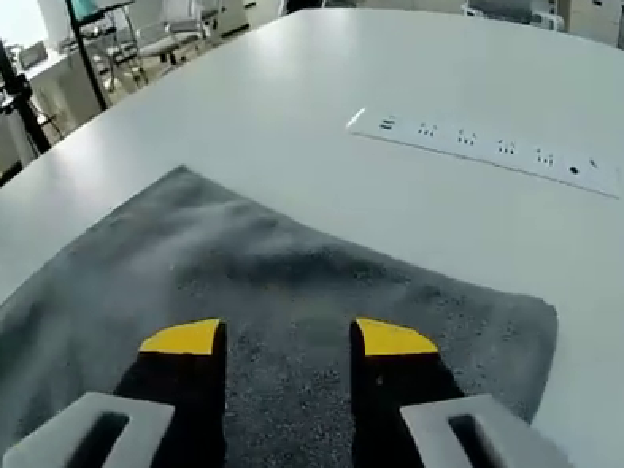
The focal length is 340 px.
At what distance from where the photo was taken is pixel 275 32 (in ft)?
2.19

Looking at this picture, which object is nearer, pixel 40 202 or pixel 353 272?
pixel 353 272

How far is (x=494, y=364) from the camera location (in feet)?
0.52

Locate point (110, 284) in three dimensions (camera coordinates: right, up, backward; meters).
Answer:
(-0.156, -0.046, -0.230)

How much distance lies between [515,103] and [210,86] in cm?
44.7

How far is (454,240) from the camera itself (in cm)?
22.2

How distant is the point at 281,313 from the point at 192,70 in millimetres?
547

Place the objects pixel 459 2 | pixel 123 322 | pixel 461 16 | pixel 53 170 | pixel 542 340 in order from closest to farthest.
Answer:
pixel 542 340 < pixel 123 322 < pixel 53 170 < pixel 461 16 < pixel 459 2

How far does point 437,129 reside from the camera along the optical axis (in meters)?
0.32

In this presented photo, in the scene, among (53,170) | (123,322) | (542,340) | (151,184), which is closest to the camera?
(542,340)

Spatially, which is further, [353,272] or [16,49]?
[16,49]

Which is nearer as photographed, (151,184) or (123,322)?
(123,322)

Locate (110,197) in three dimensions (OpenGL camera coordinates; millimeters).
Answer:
(-213, 32, -309)

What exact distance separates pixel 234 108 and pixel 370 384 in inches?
15.83

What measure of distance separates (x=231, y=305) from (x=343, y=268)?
0.08 meters

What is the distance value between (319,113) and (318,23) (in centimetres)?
46.8

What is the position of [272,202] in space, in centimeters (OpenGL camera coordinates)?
(-3.2, 2.6, -27.4)

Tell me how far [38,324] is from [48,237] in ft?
0.38

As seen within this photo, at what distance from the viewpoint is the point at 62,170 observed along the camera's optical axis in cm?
37.0

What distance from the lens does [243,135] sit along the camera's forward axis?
13.95 inches

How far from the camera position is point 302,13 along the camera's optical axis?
0.78 meters

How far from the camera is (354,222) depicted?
247 millimetres

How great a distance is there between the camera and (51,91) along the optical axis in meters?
1.98
